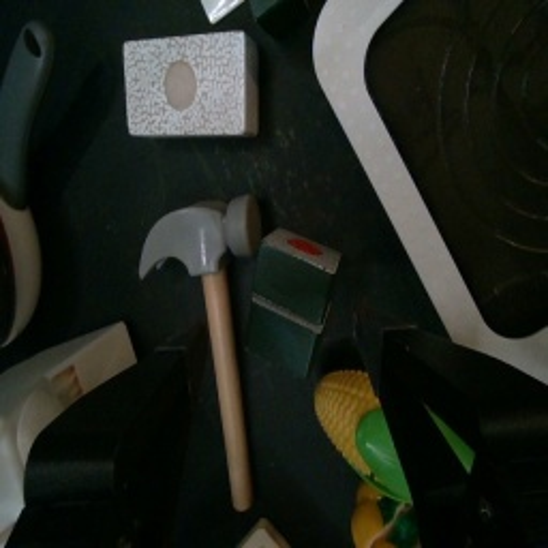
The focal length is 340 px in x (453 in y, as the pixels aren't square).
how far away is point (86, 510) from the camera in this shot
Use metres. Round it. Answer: about 0.07 metres
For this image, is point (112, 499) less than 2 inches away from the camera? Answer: no
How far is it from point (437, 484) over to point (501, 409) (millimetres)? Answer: about 38 millimetres
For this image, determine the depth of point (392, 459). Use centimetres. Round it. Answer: about 15 centimetres
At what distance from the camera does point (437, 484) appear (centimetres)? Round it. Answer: about 10 centimetres
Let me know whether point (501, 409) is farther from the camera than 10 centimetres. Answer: no
